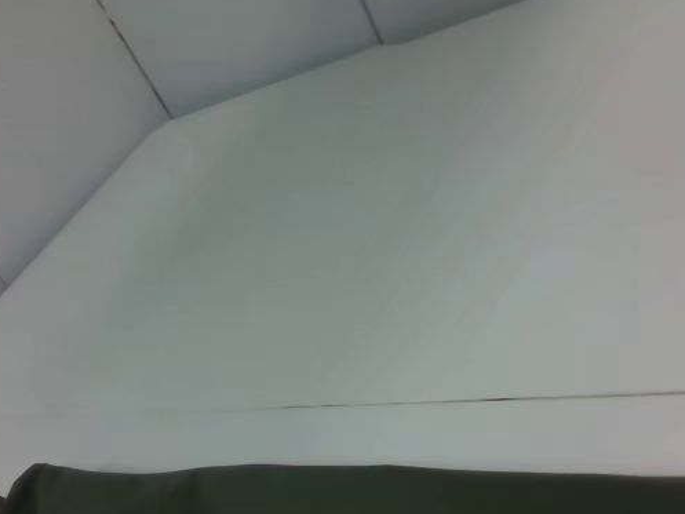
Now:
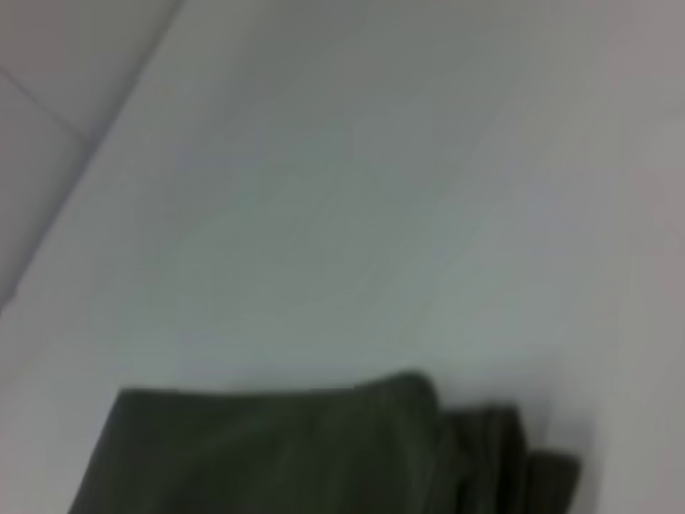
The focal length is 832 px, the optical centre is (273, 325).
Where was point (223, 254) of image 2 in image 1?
[108, 429]
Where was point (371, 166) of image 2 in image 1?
[255, 380]
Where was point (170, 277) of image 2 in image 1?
[52, 440]
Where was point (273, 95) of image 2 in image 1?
[184, 286]
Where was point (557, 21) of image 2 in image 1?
[425, 295]
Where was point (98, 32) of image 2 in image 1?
[35, 183]
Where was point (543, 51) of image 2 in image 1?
[410, 319]
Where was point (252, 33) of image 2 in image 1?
[177, 221]
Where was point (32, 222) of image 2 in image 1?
out of view
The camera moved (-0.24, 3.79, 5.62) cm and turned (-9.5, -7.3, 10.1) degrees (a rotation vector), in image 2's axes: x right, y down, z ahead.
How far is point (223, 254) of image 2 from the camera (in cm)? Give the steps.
In image 1: (108, 429)
Lens distortion: small
With the camera's turn undone = (108, 429) rotated by (9.5, 7.3, -10.1) degrees = (225, 308)
Shift in y = 308 - 254 = 54 px
Pixels from centre = 308 - 325 = -17 px
Depth = (focal length * move down - pixels from centre * move ahead) / shift = (832 * 3.79 - (-17) * 5.62) / 54 = (3153.28 - (-95.54)) / 54 = 3248.82 / 54 = 60.2 cm
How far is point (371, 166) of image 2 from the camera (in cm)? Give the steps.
In image 1: (255, 380)
Lens distortion: small
With the camera's turn undone = (255, 380) rotated by (9.5, 7.3, -10.1) degrees = (359, 235)
Shift in y = 235 - 166 = 69 px
Pixels from centre = 235 - 325 = -90 px
Depth = (focal length * move down - pixels from centre * move ahead) / shift = (832 * 3.79 - (-90) * 5.62) / 69 = (3153.28 - (-505.8)) / 69 = 3659.08 / 69 = 53.0 cm
